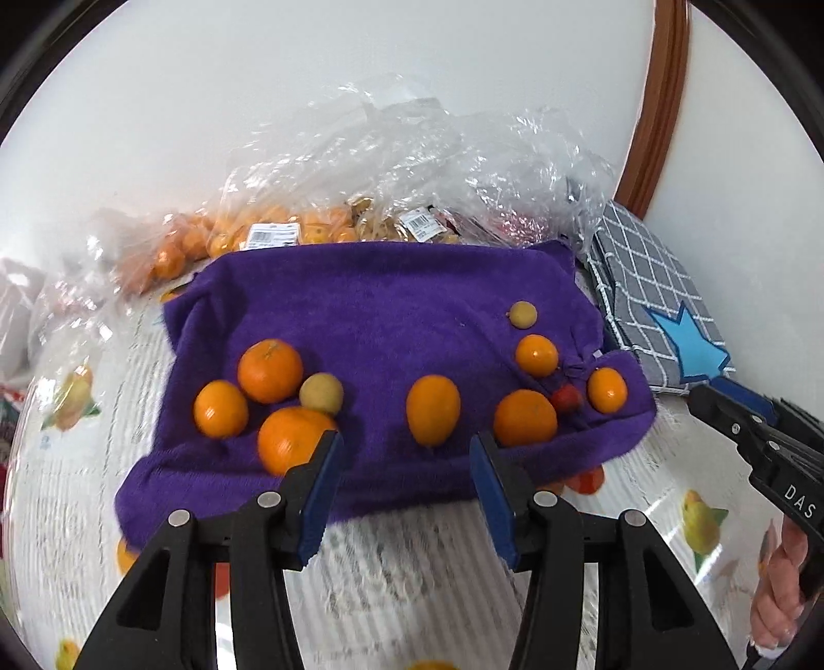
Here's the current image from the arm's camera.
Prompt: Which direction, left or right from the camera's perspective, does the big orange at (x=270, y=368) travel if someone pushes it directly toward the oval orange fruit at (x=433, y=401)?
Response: right

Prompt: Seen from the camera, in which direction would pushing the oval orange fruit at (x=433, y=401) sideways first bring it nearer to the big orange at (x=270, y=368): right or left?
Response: left

